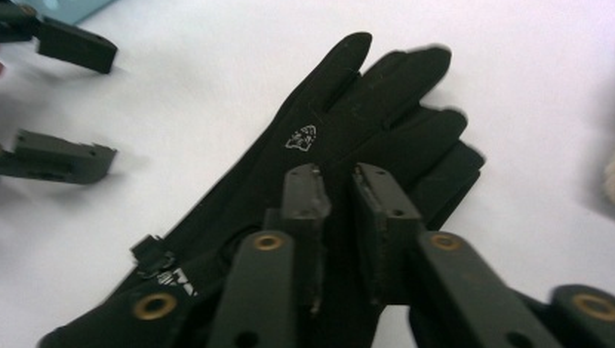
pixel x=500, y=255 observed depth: 0.141 metres
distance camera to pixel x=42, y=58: 0.232 metres
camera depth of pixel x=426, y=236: 0.070 metres
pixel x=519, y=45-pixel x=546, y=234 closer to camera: Pixel x=546, y=234
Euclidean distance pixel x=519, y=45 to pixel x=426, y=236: 0.205 metres
